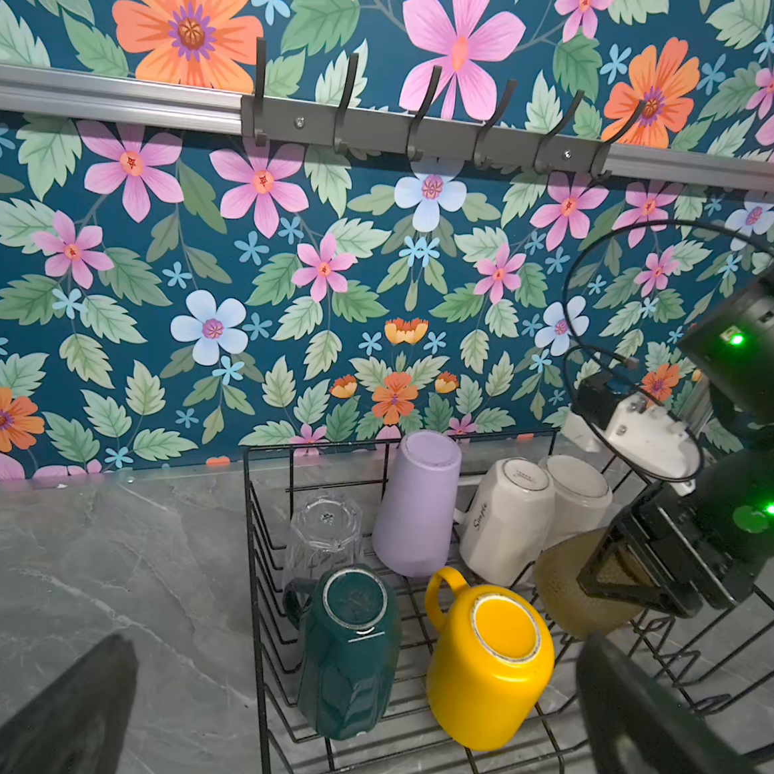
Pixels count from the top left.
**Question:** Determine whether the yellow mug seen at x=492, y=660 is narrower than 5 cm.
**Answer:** no

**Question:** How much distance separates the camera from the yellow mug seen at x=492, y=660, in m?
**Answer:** 0.313

